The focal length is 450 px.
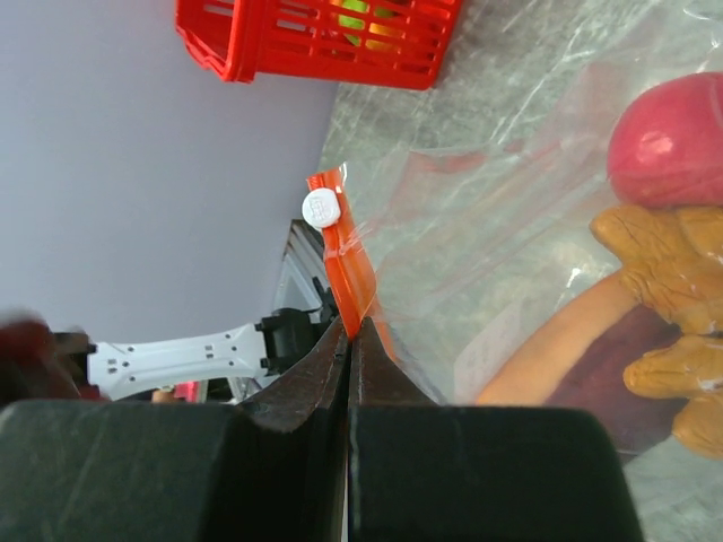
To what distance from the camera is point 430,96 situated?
521 millimetres

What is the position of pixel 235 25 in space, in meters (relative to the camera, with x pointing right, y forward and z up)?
(-0.108, 0.354, 0.196)

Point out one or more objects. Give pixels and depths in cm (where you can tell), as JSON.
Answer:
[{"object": "red round plastic fruit", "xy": [667, 140], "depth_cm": 23.4}, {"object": "orange-red zipper strip", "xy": [341, 258]}]

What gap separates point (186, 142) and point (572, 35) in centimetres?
55.3

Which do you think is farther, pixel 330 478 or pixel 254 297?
pixel 254 297

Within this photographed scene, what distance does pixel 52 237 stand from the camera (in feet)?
2.171

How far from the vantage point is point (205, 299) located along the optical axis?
0.853 meters

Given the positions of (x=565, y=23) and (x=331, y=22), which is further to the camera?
(x=331, y=22)

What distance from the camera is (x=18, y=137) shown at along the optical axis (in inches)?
22.81

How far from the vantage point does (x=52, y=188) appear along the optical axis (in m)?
0.627

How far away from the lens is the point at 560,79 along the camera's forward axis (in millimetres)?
377

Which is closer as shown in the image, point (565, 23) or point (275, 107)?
point (565, 23)

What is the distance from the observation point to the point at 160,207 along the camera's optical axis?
718mm

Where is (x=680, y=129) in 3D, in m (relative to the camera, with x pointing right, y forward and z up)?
(0.162, 0.229, 0.073)

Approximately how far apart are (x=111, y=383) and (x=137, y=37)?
447 mm

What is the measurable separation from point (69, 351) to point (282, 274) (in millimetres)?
456

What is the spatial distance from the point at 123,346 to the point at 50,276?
29.6 cm

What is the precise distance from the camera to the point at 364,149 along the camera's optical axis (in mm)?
647
